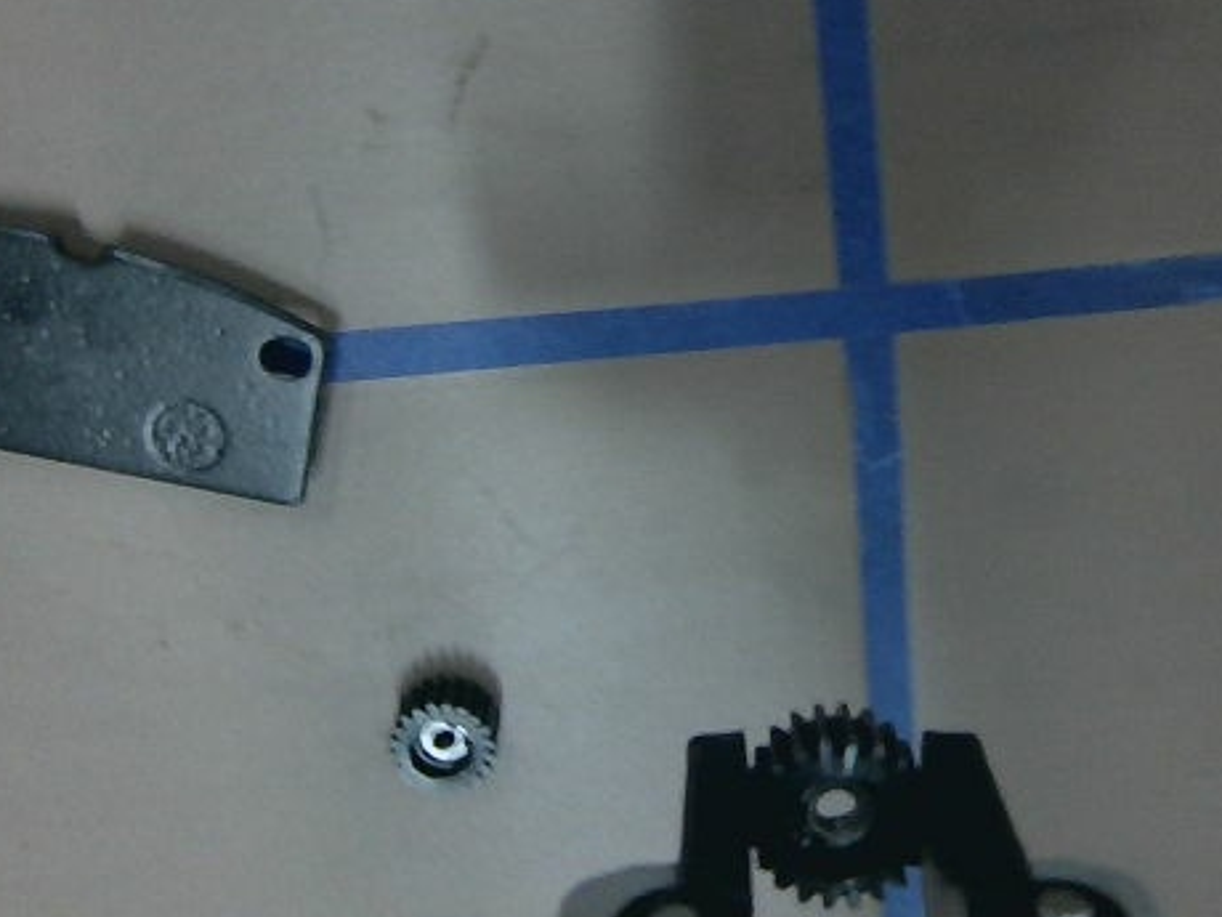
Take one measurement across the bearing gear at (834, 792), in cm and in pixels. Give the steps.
Actual size ≈ 2.1 cm
Endpoints: (829, 714), (841, 897)
Size in pixels = sqrt((841 - 829)^2 + (897 - 714)^2) = 183 px
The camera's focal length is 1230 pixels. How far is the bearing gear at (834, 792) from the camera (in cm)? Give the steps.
Distance = focal length * actual size / size in pixels = 1230 * 2.1 / 183 = 14.1 cm
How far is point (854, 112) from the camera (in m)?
0.209
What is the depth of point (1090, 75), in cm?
21.0
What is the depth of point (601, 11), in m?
0.200
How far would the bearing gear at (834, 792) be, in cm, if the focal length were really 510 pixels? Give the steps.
Distance = focal length * actual size / size in pixels = 510 * 2.1 / 183 = 5.9 cm
